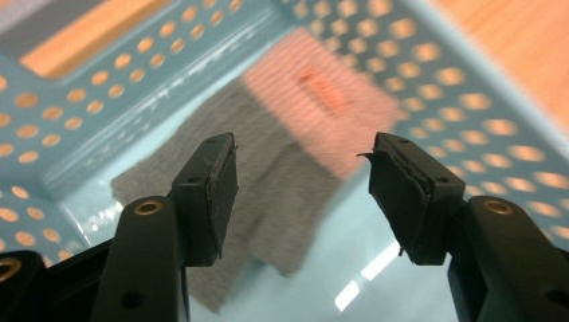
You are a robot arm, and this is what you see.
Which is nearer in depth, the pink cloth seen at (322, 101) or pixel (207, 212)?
pixel (207, 212)
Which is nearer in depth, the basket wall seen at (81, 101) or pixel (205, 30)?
basket wall seen at (81, 101)
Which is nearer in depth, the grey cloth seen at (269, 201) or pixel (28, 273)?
pixel (28, 273)
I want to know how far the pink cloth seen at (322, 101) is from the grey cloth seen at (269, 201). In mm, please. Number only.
67
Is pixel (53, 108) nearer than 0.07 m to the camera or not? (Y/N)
N.
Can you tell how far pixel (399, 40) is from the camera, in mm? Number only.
140
